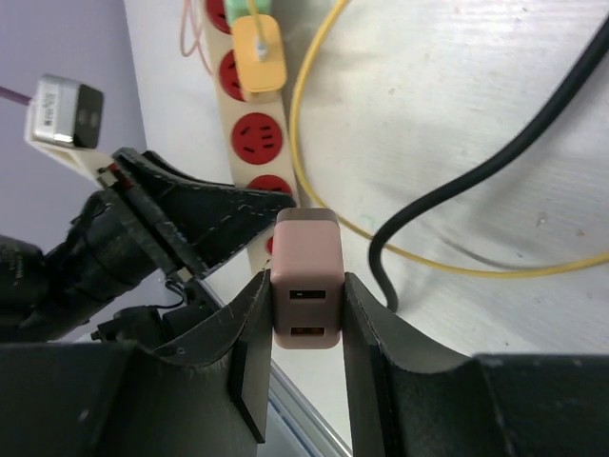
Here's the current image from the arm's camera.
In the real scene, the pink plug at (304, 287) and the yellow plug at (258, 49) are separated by 15.5 cm, point to point.
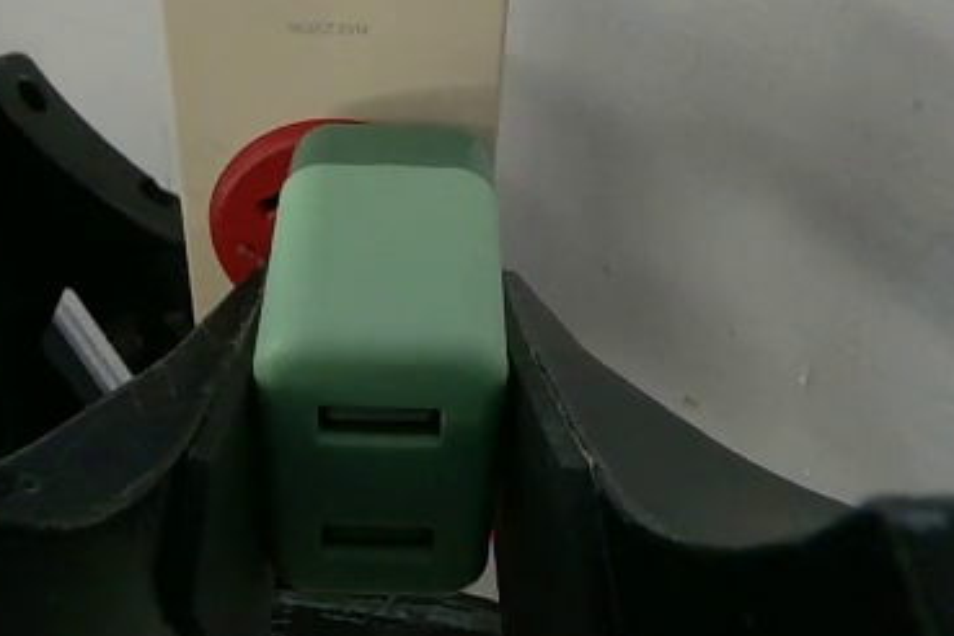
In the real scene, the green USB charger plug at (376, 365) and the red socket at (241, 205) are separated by 4.6 cm, point to point.
